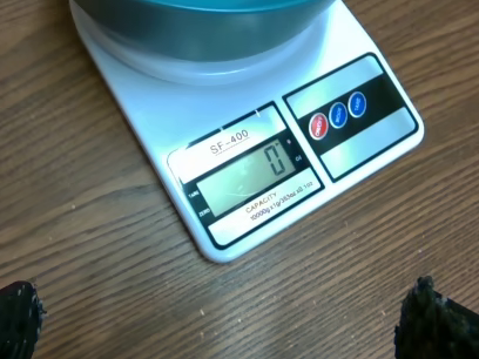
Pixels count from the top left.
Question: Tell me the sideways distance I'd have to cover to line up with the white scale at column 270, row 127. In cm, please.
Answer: 2.4 cm right

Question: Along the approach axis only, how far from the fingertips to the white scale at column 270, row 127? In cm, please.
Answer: 12.5 cm

